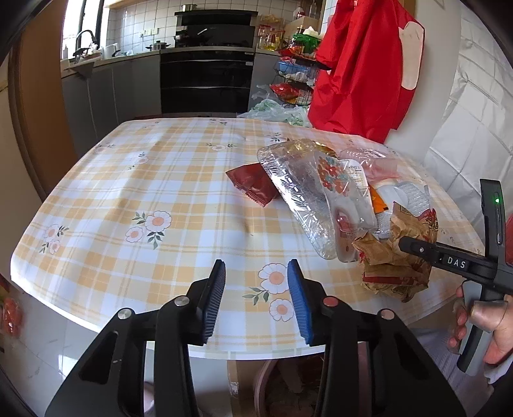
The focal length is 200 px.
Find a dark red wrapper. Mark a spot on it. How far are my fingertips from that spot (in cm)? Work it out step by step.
Where the fingertips would meet: pixel (254, 264), depth ≈ 13.1 cm
Dark red wrapper: pixel (253, 182), depth ≈ 26.1 cm
Forward = object depth - fingertip depth = 26.1 - 13.1 = 13.0 cm
Right of the fingertips ≈ -0.2 cm
Down from the fingertips ≈ -7.5 cm
Straight-line distance = sqrt(forward^2 + right^2 + down^2) = sqrt(13.0^2 + (-0.2)^2 + (-7.5)^2) = 15.0 cm
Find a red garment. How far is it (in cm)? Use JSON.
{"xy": [366, 64], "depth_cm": 40.5}
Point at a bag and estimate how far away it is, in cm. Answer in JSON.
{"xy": [398, 256], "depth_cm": 17.5}
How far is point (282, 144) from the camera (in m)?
0.27
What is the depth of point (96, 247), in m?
0.20
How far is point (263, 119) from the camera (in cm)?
110.5
